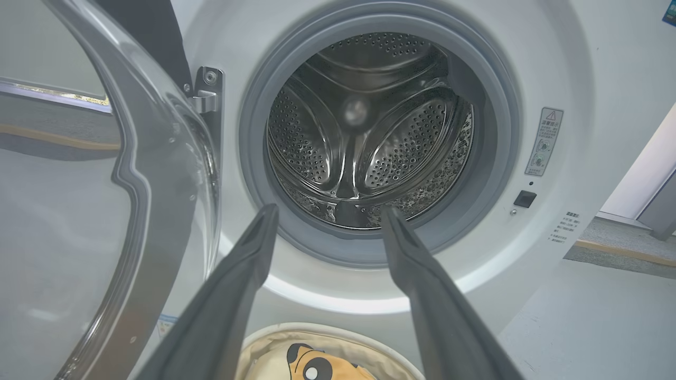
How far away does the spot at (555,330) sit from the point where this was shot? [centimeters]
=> About 81.0 cm.
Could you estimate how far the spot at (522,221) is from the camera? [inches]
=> About 14.1 in.
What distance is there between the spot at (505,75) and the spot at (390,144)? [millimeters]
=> About 423 mm.
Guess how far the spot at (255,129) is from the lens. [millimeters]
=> About 303 mm.
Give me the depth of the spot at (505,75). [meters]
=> About 0.270 m.
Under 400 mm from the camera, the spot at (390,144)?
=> No.
